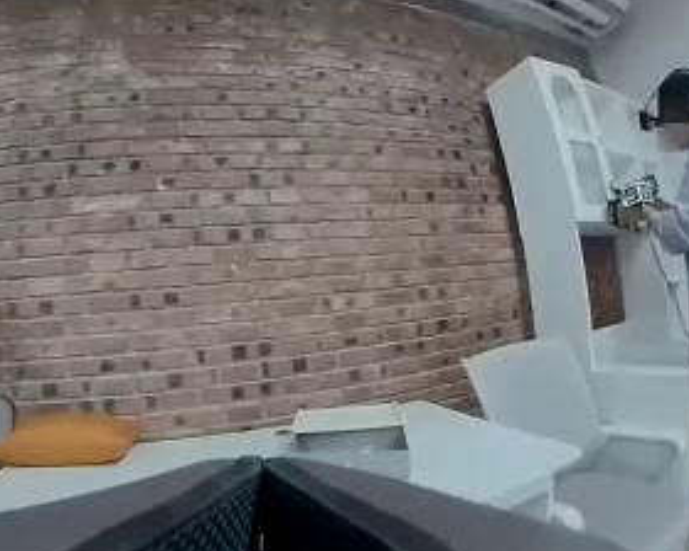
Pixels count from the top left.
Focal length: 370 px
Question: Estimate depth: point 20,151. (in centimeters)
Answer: 83.7

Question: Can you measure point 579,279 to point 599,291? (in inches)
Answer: 21.2

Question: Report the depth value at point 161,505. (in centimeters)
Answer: 7.0

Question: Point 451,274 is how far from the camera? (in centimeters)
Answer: 139.0

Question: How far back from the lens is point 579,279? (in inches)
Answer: 49.3

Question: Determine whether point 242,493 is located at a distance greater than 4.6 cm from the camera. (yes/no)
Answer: yes

